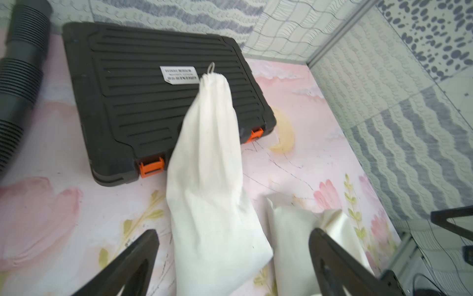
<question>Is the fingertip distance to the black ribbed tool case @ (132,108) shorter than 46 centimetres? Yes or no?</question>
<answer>Yes</answer>
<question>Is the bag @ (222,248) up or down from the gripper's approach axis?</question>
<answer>It's down in the gripper's frame.</answer>
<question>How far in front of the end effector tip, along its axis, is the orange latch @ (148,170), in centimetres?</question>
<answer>About 15.6 centimetres, forward only.</answer>
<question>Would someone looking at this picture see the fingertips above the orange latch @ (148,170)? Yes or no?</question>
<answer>No.</answer>
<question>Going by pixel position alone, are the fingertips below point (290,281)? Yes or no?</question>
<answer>No.</answer>
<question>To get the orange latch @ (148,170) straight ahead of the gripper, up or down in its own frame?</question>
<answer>Go down.</answer>
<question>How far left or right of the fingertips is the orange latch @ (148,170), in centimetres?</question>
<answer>Something like 13.5 centimetres left.</answer>
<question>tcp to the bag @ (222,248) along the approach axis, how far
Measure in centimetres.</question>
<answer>Roughly 8.0 centimetres ahead of the tips.</answer>
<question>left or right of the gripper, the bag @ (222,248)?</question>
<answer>That's left.</answer>
